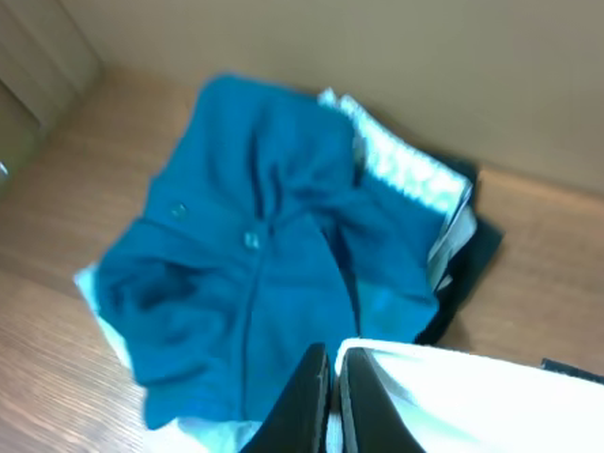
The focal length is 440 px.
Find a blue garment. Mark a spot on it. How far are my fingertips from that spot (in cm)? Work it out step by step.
Where the fingertips would meet: at (334, 365), depth: about 9.5 cm
Blue garment: at (267, 227), depth: about 33.6 cm
Ahead = object depth - fingertip depth = 33.6 - 9.5 = 24.1 cm
Right of the fingertips: about -5.3 cm
Down from the fingertips: about -2.0 cm
Distance = sqrt(ahead^2 + right^2 + down^2) = sqrt(24.1^2 + (-5.3)^2 + (-2.0)^2) = 24.8 cm
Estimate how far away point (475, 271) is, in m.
0.38
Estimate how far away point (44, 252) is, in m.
0.45
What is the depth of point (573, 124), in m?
0.36
